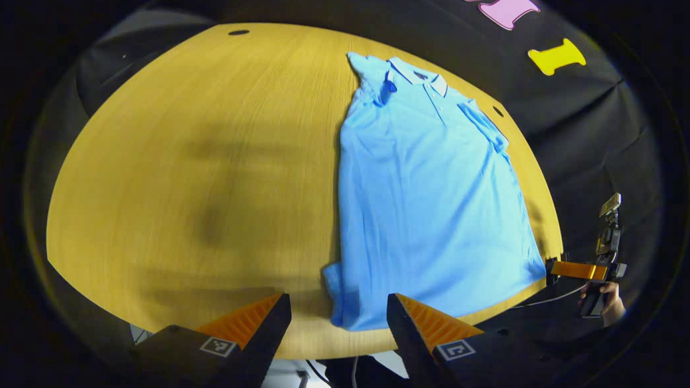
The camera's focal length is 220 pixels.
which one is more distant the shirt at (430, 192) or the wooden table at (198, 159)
shirt
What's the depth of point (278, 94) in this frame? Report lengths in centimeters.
24.5
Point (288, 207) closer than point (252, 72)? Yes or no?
Yes.
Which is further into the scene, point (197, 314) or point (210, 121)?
point (210, 121)
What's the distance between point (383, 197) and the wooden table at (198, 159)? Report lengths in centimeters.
19.2
